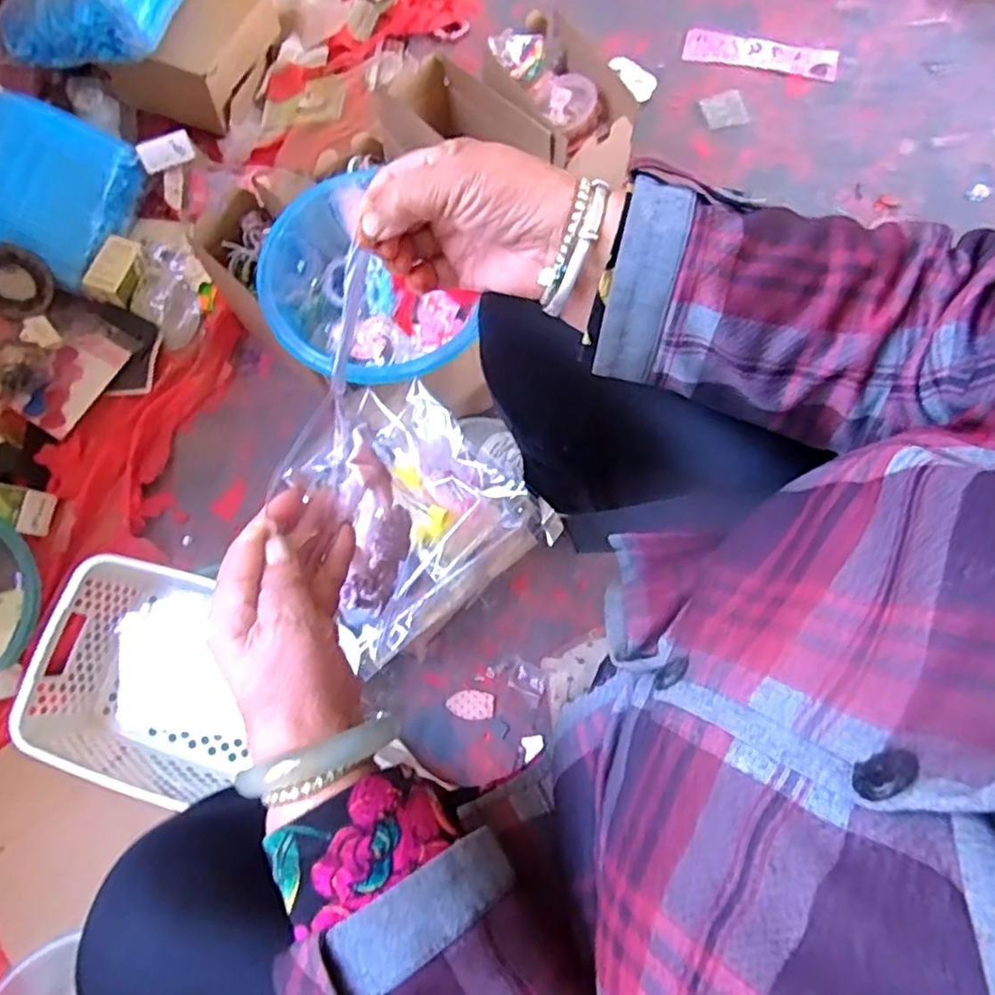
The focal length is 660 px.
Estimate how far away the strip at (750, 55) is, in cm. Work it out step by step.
Edge pixels: (683, 44), (839, 66)
True span: about 24.7 cm
Span in the image = sqrt((839 - 683)^2 + (66 - 44)^2) = 158 px
Depth = focal length * true span / span in the image = 660 * 24.7 / 158 = 103.2 cm
